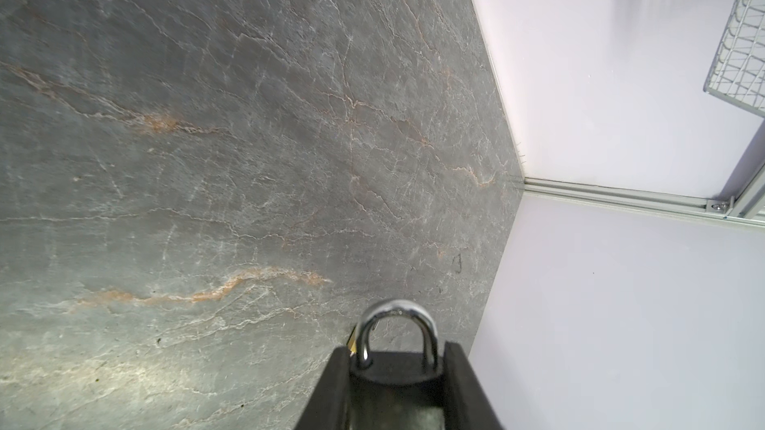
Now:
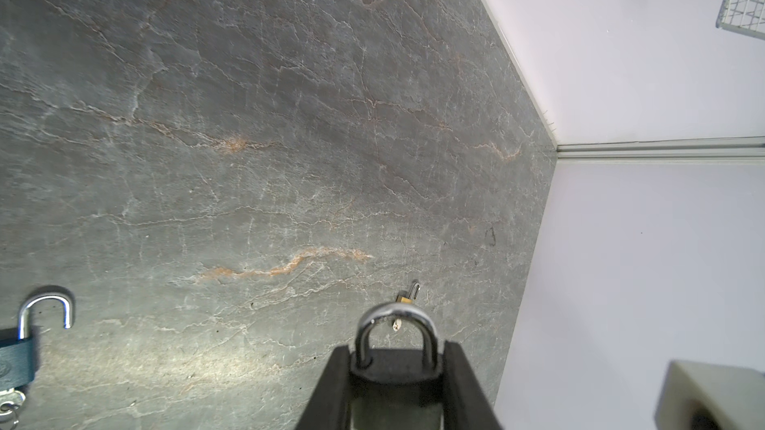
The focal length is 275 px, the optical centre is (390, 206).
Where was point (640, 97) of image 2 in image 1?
[607, 145]
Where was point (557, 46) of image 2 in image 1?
[541, 81]
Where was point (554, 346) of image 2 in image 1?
[504, 379]
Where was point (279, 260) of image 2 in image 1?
[207, 283]
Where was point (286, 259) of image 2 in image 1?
[217, 282]
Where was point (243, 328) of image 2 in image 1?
[141, 373]
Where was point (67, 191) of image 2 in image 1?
out of view
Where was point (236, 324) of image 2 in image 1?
[130, 369]
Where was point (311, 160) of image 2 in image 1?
[268, 159]
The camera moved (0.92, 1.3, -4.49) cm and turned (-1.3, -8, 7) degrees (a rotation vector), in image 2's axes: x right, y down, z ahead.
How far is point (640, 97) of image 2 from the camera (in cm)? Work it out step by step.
Match in image 1: (607, 145)
Lens distortion: small
Corrected for the turn = (607, 145) rotated by (1.3, 8, -7) degrees = (668, 97)
Shift in x = 668 − 640 = 28 px
Pixels from centre = 668 − 390 = 278 px
Depth = (focal length × move right − pixels from centre × move ahead) ÷ shift = (275 × 0.92 − 278 × (-4.49)) ÷ 28 = (253 − (-1248.22)) ÷ 28 = 1501.22 ÷ 28 = 53.6 cm
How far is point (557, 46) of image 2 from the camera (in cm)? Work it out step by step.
Match in image 1: (541, 81)
Lens distortion: small, but non-square pixels can throw off triangulation
Estimated depth ≈ 50.0 cm
